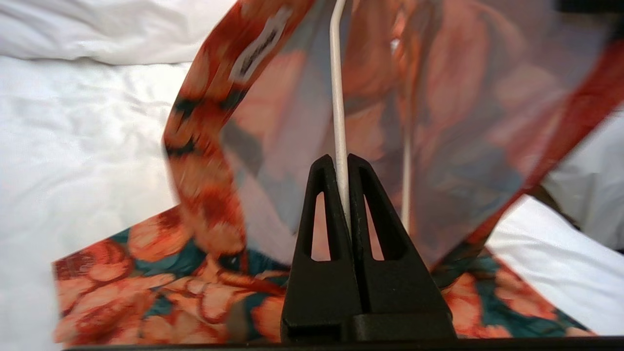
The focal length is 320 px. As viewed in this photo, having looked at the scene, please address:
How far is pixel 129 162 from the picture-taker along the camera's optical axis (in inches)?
18.88

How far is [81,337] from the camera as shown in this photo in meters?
0.277

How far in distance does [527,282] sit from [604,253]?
0.776ft

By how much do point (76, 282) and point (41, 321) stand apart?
0.142ft

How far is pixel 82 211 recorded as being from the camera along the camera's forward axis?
397 millimetres

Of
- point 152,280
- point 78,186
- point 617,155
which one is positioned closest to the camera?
point 152,280

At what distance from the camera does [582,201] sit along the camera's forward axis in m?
1.023

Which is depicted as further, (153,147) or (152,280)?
(153,147)

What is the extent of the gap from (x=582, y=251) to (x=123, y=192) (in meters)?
0.733

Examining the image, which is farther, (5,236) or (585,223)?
(585,223)

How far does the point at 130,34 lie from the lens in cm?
69.0

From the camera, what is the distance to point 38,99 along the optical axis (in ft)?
1.826

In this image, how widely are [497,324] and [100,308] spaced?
1.452 ft

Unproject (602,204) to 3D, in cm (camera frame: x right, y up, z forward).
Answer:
(93.7, -8.1, 100.0)

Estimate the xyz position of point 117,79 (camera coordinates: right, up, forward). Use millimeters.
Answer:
(-414, 212, 658)

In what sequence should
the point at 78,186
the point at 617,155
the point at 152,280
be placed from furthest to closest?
the point at 617,155 > the point at 78,186 > the point at 152,280

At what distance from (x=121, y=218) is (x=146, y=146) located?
158mm

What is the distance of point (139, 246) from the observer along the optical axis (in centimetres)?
36.8

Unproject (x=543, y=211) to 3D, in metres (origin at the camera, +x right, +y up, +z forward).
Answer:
(0.450, -0.063, 0.604)

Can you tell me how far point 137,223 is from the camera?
390 millimetres

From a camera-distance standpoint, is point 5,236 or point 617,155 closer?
point 5,236

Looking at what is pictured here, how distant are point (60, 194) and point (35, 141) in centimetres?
14.0

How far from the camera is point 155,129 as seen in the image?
550 mm
